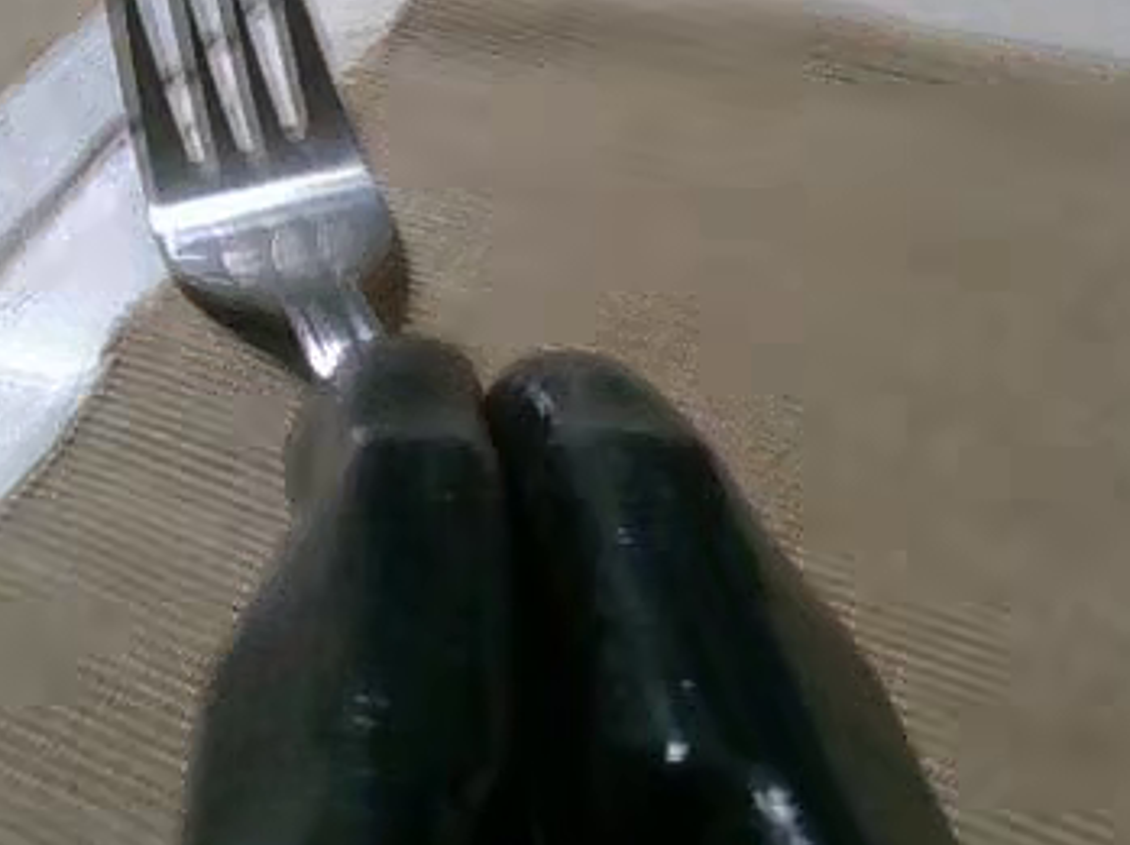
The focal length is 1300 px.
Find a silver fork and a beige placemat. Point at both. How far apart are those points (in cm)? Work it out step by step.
Silver fork: at (270, 221), depth ≈ 14.3 cm
Beige placemat: at (1047, 341), depth ≈ 12.9 cm
Offset in the image plane ≈ 8.0 cm
Depth offset = 14.3 − 12.9 = 1.4 cm
Straight-line distance = √(offset in the image plane² + depth offset²) = √(8.0² + 1.4²) = 8.1 cm
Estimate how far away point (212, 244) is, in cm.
14.1
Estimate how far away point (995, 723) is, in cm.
10.0
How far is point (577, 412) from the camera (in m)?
0.088
